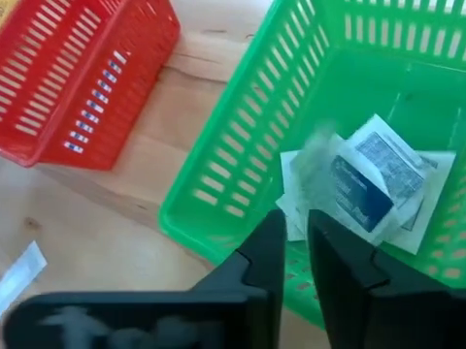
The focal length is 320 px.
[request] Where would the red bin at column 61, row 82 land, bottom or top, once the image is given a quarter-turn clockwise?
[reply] Top.
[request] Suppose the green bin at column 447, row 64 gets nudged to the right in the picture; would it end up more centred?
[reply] No.
